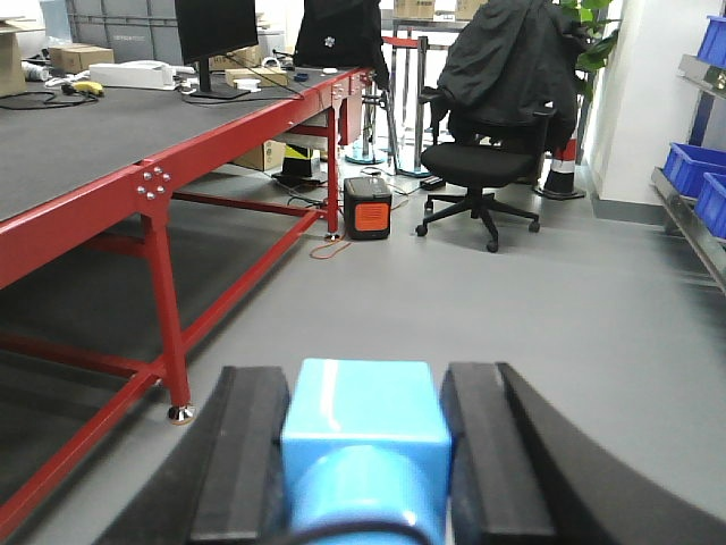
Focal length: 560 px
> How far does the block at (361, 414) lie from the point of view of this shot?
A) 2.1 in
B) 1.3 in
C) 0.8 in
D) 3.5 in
D)
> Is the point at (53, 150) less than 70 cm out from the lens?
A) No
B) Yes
A)
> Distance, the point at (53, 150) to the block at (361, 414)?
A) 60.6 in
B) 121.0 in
A)
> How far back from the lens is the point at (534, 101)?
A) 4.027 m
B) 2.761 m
B)
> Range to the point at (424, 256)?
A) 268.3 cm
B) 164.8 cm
A)
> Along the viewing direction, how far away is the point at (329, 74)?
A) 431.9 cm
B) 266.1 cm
B)
